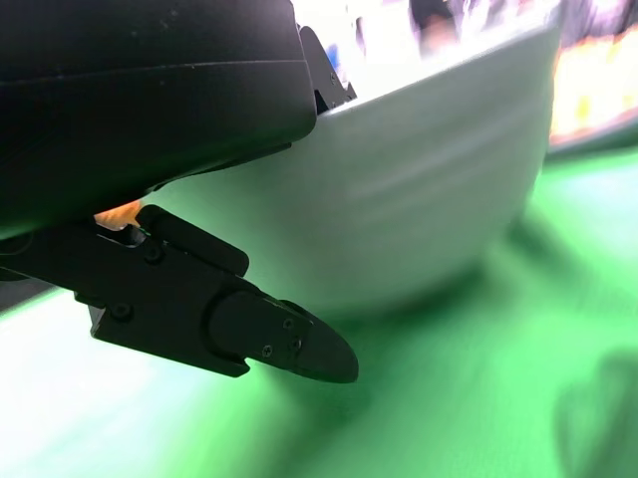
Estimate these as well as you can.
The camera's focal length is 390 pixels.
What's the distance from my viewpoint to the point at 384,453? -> About 12.2cm.
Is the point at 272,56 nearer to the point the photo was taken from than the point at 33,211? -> No.
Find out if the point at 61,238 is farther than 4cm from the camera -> Yes.
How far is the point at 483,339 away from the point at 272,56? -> About 13.1cm.
